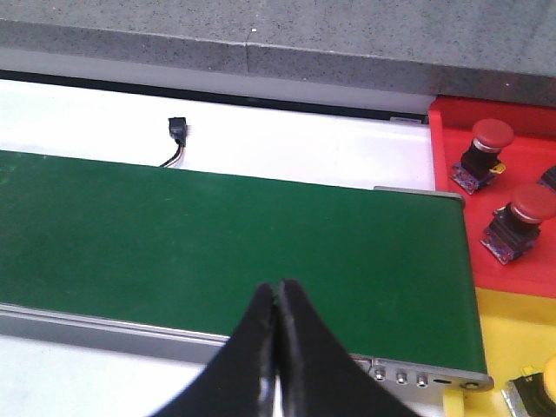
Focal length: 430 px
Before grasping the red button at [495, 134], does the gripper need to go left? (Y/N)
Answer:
N
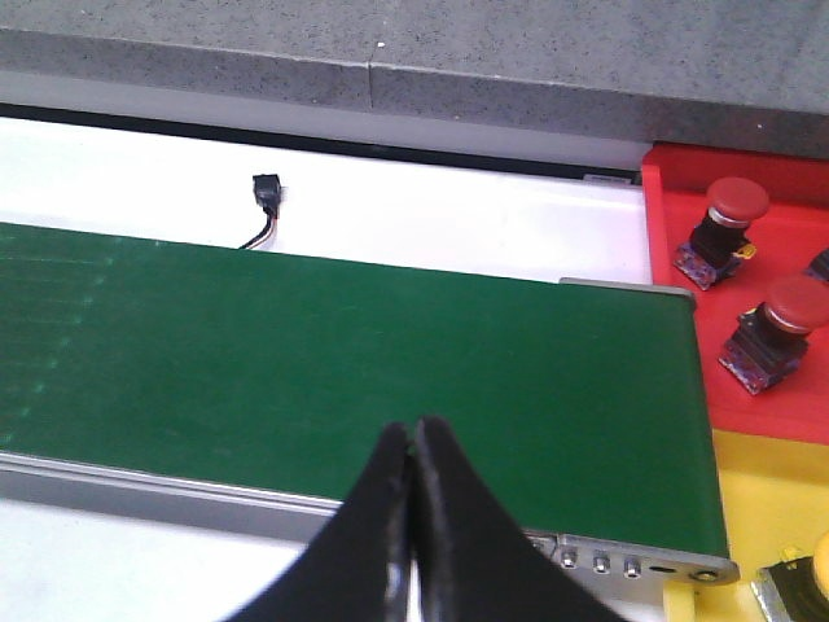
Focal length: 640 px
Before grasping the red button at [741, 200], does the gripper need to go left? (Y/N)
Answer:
N
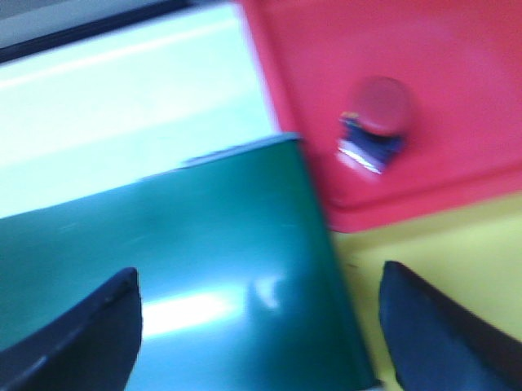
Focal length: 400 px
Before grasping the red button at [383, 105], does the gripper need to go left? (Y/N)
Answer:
N
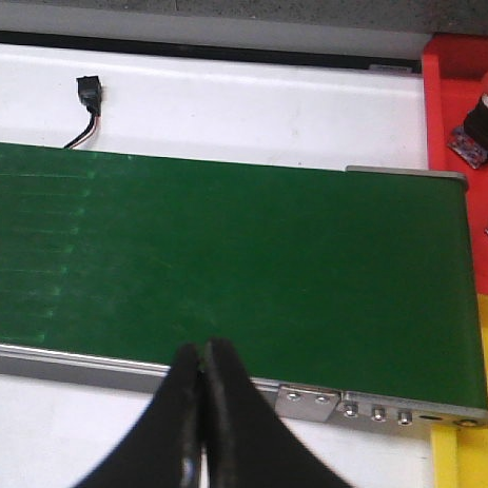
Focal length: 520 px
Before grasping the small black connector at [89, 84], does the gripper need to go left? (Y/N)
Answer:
Y
